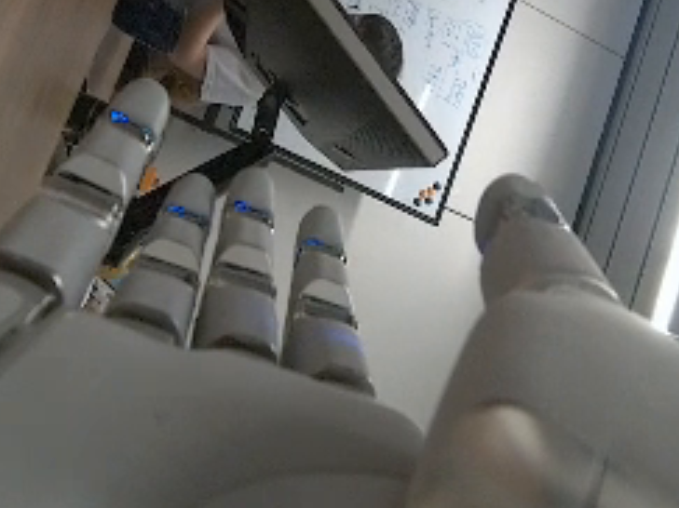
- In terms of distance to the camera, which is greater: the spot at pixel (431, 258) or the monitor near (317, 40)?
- the spot at pixel (431, 258)
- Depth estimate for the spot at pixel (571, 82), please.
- 2.48 metres
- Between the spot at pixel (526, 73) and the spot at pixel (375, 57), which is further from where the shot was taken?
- the spot at pixel (526, 73)
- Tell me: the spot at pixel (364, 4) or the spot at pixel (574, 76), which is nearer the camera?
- the spot at pixel (364, 4)
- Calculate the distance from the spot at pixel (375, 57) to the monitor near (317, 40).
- 0.08 metres
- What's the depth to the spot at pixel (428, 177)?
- 2.15 metres
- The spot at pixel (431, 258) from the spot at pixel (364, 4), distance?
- 0.95 metres
